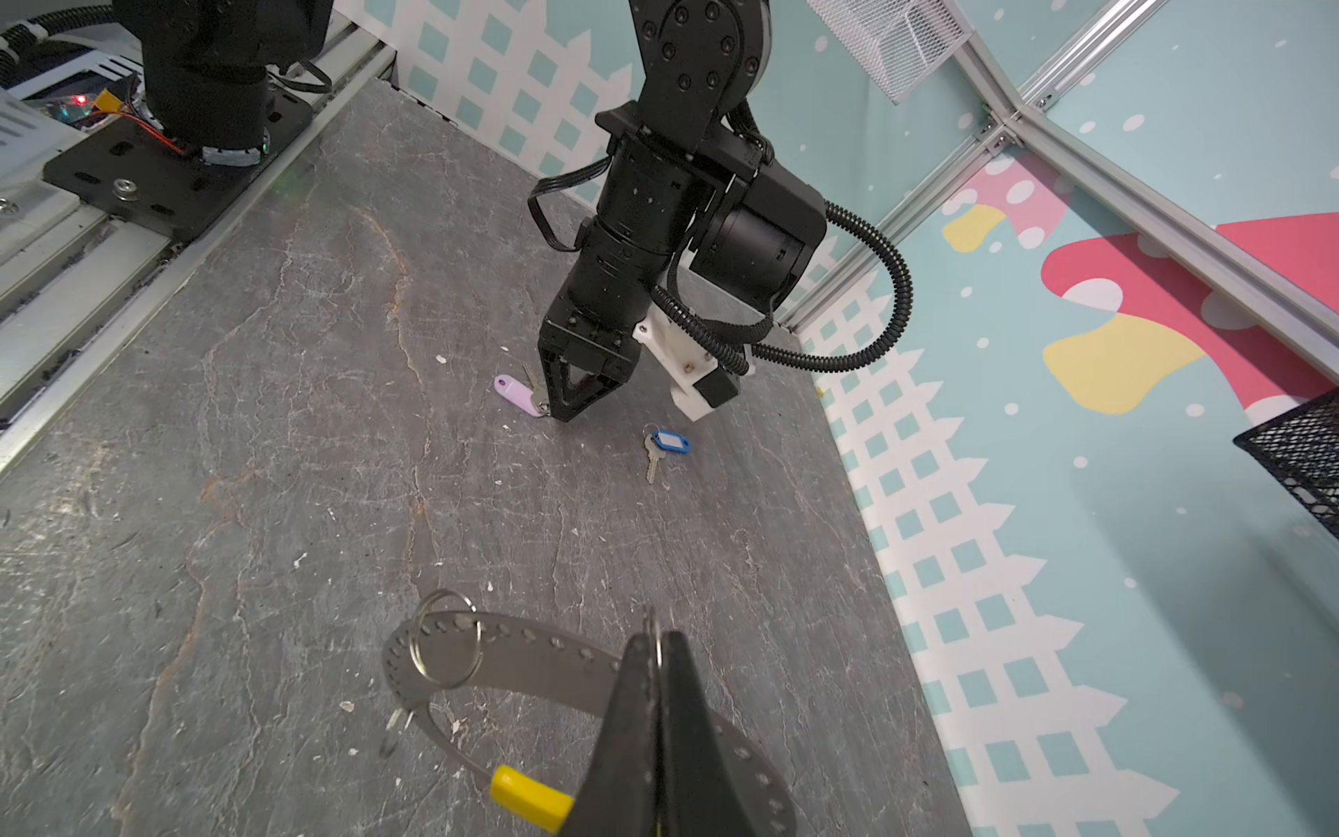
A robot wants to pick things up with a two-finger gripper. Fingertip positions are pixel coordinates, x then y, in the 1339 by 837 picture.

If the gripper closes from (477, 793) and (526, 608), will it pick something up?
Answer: Yes

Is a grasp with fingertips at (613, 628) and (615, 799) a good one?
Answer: No

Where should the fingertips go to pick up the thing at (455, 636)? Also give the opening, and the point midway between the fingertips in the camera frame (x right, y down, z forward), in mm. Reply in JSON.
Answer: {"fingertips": [[460, 786], [527, 608]], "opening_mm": 90, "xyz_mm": [-93, 155, 272]}

